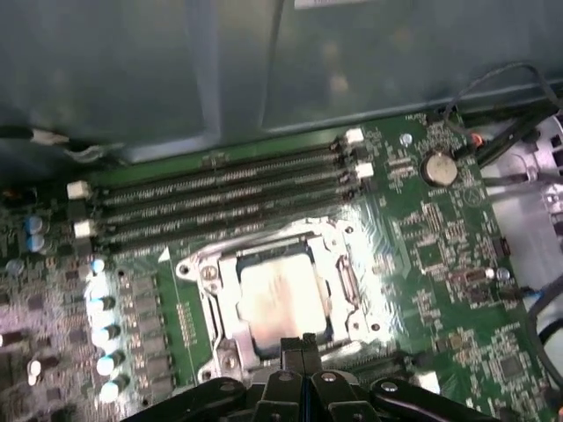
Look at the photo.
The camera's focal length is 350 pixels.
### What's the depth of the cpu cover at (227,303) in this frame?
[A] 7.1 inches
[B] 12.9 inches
[A]

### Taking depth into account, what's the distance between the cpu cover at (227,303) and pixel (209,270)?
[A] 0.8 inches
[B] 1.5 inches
[A]

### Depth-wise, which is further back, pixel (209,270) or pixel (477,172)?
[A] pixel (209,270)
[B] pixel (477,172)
[B]

